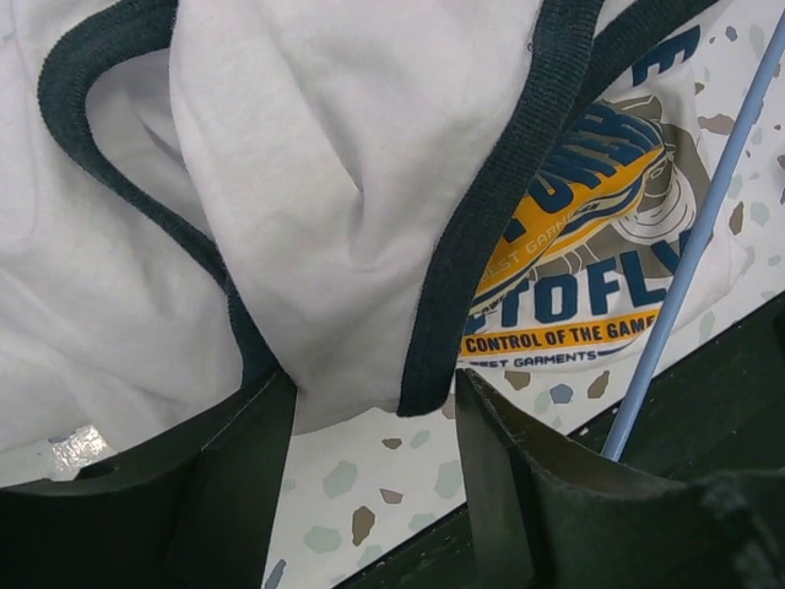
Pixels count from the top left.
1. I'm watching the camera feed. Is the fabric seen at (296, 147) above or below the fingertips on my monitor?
Above.
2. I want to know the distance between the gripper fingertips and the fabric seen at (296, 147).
0.073 m.
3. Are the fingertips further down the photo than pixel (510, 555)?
No.
